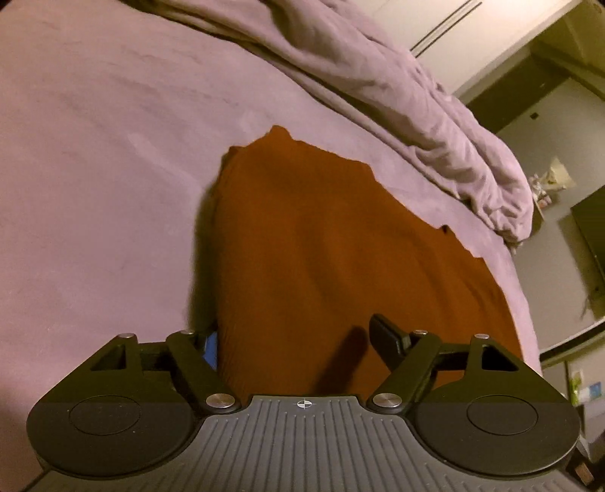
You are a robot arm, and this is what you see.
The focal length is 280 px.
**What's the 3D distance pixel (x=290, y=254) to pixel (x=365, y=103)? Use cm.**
36.8 centimeters

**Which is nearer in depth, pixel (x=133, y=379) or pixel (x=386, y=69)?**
pixel (x=133, y=379)

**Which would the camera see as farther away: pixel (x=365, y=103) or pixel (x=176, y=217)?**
pixel (x=365, y=103)

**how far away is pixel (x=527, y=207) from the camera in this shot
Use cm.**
68.3 centimeters

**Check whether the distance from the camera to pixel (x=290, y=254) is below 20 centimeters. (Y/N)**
Y

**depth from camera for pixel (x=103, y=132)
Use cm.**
15.0 centimeters

